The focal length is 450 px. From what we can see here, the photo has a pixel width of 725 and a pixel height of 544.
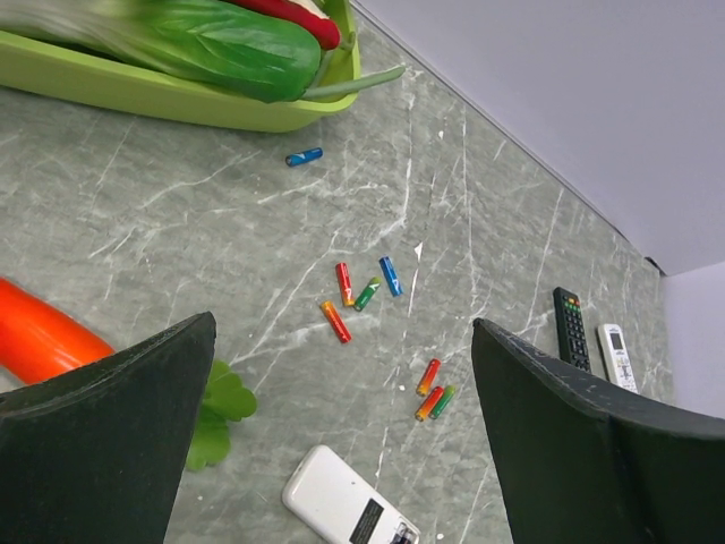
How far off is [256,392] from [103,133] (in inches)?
9.64

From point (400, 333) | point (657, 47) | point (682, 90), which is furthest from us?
point (682, 90)

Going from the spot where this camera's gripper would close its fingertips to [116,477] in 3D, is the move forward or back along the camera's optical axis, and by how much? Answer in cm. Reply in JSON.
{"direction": "back", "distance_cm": 6.0}

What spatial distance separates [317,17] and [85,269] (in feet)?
0.89

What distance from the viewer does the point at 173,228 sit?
366 millimetres

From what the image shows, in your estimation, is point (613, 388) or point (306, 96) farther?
point (306, 96)

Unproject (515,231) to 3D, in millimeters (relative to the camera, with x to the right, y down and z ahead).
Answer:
(226, -63, 647)

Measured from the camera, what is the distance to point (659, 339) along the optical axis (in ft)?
2.65

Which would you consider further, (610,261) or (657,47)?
(610,261)

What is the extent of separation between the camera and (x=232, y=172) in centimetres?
41.3

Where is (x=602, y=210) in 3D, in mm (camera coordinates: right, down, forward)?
(449, -120, 820)

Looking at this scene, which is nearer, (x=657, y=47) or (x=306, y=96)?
(x=306, y=96)

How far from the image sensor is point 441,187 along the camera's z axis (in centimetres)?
58.0

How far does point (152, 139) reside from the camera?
37.8 centimetres

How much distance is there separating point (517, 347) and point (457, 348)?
0.40m

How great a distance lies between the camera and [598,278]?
748 mm

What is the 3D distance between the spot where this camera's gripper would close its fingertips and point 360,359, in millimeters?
288

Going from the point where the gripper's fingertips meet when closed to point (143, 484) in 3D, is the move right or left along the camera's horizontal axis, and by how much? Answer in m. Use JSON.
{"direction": "left", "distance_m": 0.044}

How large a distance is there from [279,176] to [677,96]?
22.59 inches

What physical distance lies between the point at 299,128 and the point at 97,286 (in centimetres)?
25.7

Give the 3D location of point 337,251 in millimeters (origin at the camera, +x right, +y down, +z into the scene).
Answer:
(-24, -24, 453)

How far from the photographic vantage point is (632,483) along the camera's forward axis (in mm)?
63

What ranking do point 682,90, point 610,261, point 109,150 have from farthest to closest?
point 610,261 > point 682,90 > point 109,150

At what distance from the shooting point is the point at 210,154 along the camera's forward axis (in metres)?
0.41

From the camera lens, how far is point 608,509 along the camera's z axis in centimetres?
7.0

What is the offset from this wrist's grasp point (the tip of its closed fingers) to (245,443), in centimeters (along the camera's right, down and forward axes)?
(-8.5, 11.5, 19.7)

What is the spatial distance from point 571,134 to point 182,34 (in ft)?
2.04
